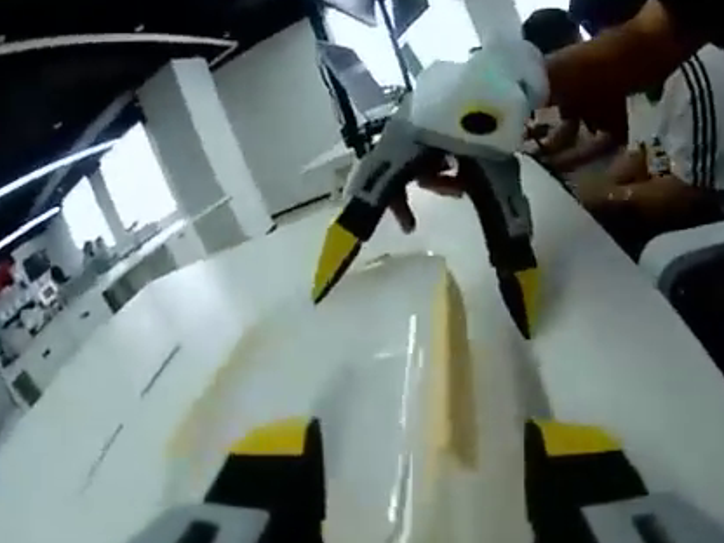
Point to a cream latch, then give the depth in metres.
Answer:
[455, 361], 0.148 metres

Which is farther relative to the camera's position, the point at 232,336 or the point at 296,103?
the point at 296,103

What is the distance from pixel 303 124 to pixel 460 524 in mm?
4993

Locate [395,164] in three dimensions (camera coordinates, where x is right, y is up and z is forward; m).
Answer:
(0.021, 0.069, 0.230)

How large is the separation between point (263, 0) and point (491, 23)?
2885 mm

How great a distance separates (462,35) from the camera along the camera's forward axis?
384.8 centimetres

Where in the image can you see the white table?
(100, 430)

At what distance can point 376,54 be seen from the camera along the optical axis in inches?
157.32

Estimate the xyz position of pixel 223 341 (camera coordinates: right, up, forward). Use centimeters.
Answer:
(-17.9, -9.0, 44.2)

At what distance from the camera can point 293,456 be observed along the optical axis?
0.290 feet

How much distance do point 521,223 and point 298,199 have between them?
5022 millimetres

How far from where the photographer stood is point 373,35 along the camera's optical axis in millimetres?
3877

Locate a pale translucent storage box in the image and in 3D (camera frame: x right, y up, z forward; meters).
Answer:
[387, 430], at (0.013, -0.102, 0.219)

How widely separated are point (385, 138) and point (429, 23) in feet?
15.789

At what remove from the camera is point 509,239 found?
0.232 meters

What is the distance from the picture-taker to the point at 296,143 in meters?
4.725

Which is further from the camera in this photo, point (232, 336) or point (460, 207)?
point (460, 207)

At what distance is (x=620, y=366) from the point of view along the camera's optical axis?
0.560 ft

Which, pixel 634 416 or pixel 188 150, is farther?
pixel 188 150

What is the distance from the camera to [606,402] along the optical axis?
0.516 feet
